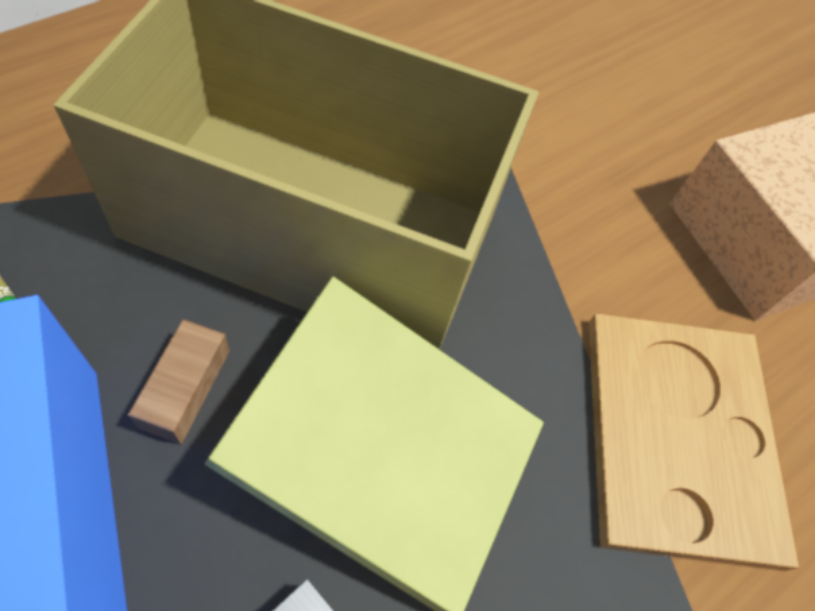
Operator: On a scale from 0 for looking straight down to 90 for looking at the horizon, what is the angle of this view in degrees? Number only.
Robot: 31
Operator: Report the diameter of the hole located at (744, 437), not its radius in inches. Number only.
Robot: 0.9
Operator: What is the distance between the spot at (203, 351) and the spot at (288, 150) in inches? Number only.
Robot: 6.2
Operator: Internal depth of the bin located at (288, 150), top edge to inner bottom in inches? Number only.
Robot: 3.8
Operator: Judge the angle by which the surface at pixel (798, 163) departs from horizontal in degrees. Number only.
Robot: 0
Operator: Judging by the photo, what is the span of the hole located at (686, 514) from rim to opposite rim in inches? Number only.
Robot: 1.1
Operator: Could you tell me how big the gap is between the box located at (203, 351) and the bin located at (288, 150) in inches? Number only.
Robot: 1.6
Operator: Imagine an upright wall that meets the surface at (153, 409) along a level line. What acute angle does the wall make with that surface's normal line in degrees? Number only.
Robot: 0
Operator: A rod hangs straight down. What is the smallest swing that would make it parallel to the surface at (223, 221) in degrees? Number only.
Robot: 0
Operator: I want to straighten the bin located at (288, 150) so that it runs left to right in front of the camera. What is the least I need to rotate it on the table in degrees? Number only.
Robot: 21
